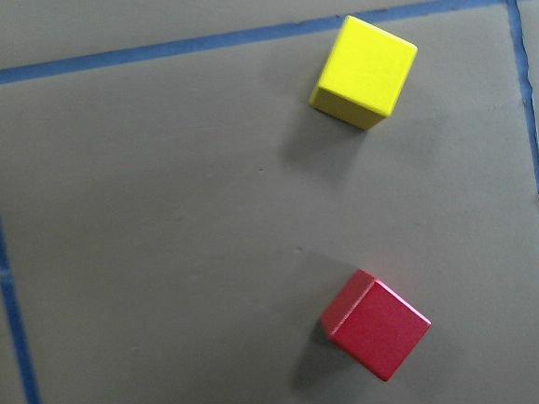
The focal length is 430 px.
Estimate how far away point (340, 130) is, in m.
0.320
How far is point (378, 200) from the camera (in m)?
0.324
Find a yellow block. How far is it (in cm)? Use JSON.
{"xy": [369, 61], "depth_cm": 27.1}
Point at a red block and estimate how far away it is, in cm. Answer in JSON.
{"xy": [369, 321], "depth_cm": 27.7}
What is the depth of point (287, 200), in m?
0.318
